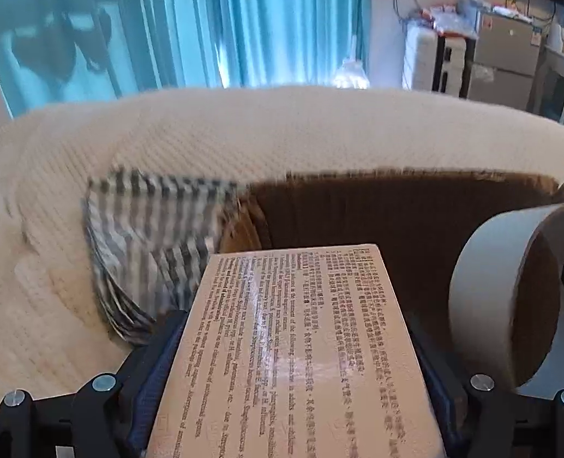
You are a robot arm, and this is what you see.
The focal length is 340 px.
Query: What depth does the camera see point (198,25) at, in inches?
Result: 61.7 in.
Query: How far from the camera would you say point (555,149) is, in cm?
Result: 34.6 cm.
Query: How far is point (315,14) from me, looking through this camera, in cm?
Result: 170.4 cm.
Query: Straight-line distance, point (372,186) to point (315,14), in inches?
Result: 77.7 in.
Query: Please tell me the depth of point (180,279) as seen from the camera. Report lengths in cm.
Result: 27.0 cm.
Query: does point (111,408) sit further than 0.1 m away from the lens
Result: No.
